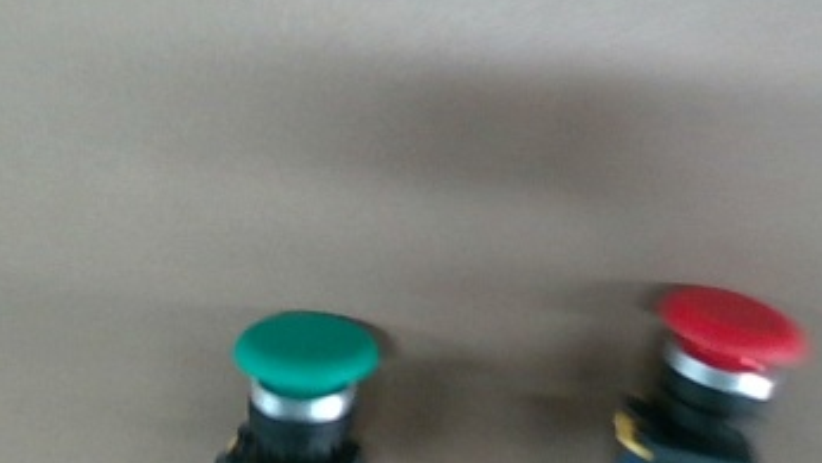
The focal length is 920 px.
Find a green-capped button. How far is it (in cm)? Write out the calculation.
Location: (295, 352)
Edge pixels: (234, 354), (378, 354)
Size in the image = 378 - 234 = 144 px
Physical size ≈ 3.9 cm
Depth = focal length * physical size / size in the image = 920 * 3.9 / 144 = 24.9 cm
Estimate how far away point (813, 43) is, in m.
0.251
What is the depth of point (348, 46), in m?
0.254
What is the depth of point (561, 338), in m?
0.271
